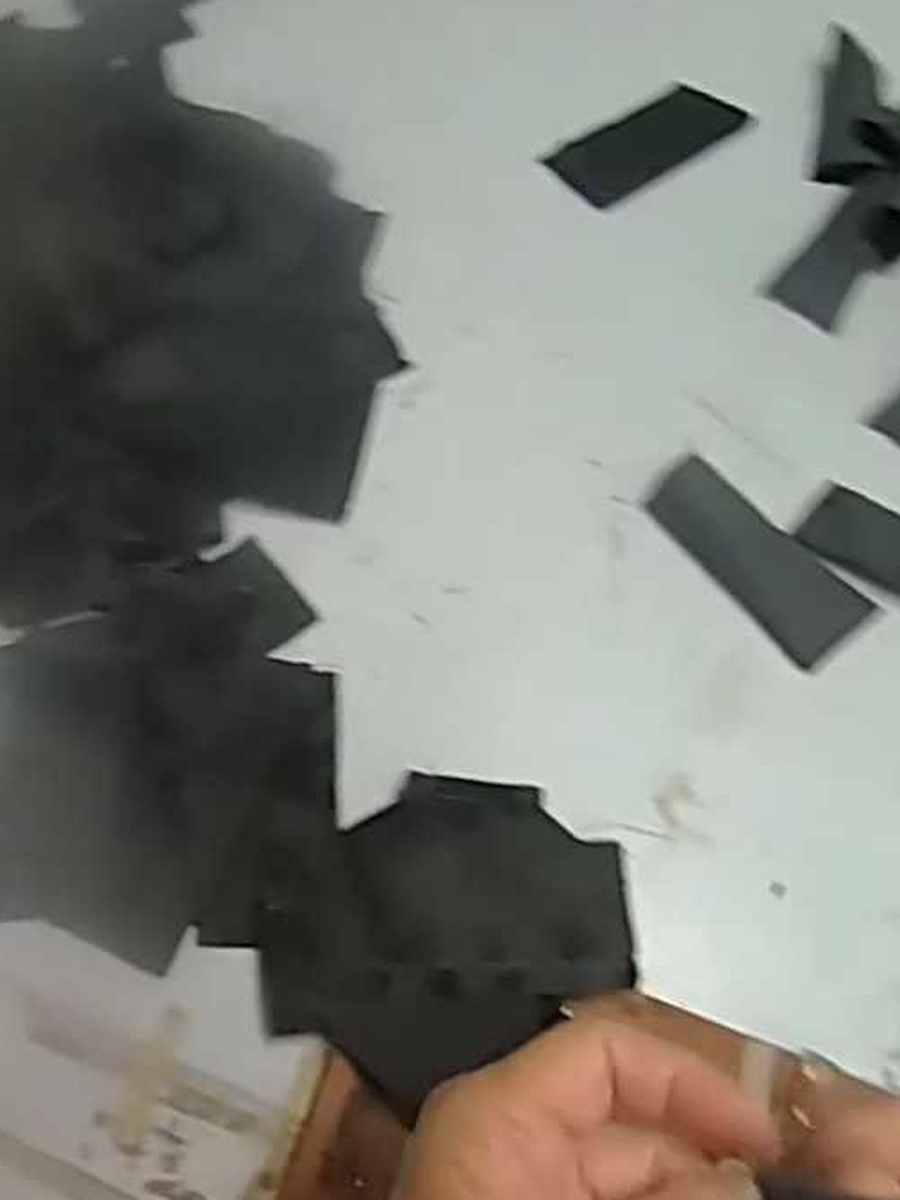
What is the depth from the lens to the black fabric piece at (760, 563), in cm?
51.3
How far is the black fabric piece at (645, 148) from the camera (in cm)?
66.6
